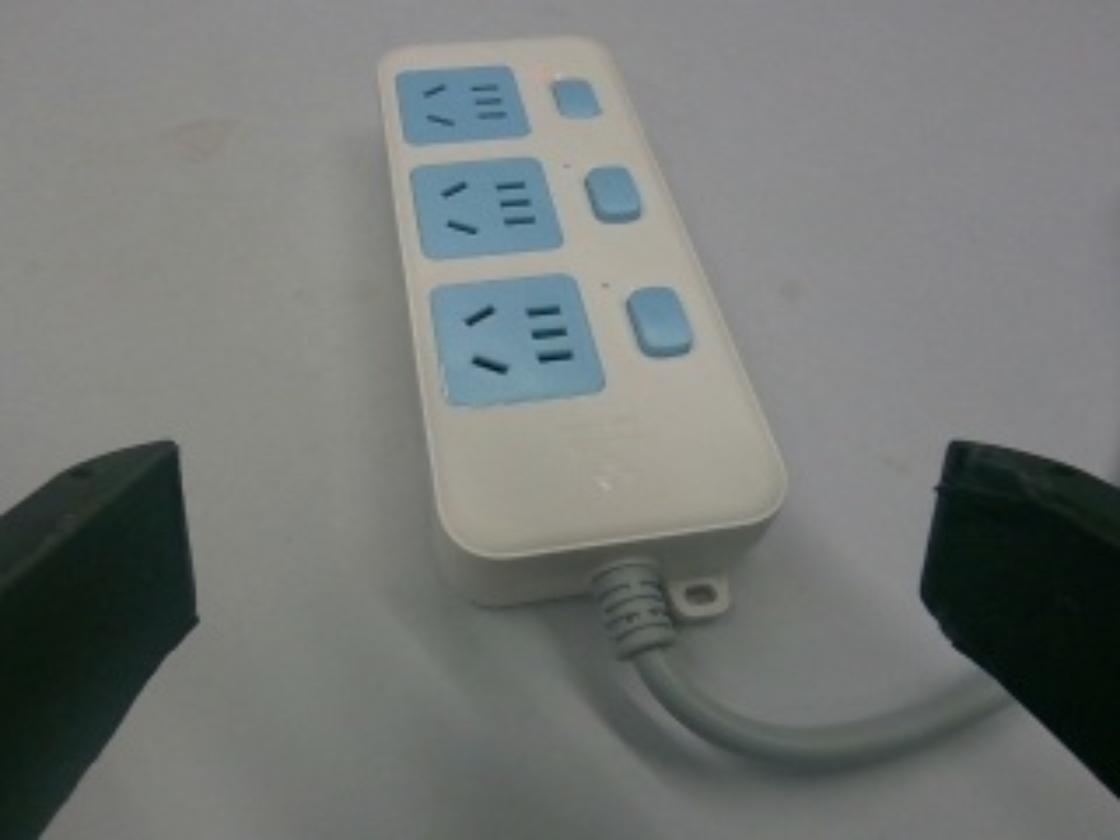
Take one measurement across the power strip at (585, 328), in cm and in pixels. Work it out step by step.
True size ≈ 6.9 cm
Endpoints: (417, 351), (719, 310)
Size in the image = √((719 − 417)² + (351 − 310)²) = 305 px
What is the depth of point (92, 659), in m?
0.072
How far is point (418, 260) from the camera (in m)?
0.179
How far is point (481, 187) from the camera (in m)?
0.193
